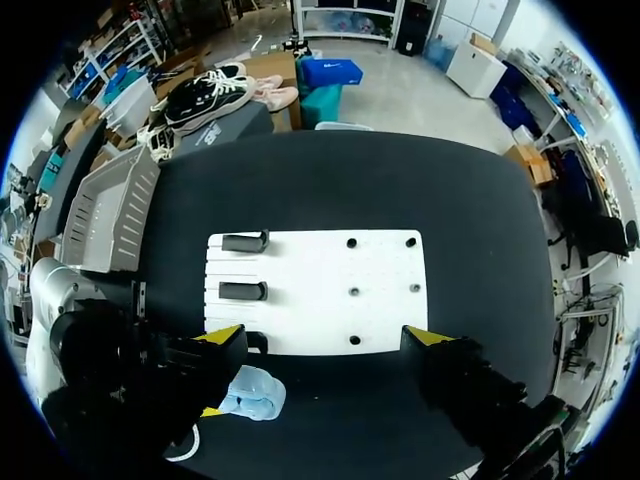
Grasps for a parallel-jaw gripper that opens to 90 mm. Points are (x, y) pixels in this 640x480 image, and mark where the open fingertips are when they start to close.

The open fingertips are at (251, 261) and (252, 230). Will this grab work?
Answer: Yes

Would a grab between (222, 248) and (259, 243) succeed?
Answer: No

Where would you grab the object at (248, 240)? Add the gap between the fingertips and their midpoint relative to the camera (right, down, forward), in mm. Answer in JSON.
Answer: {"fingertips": [[248, 261], [250, 230]], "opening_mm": 42, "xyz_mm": [-96, -7, 261]}

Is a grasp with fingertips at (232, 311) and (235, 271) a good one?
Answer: Yes

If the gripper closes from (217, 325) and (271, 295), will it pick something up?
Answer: No

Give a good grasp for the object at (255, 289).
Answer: [[248, 276], [248, 308]]

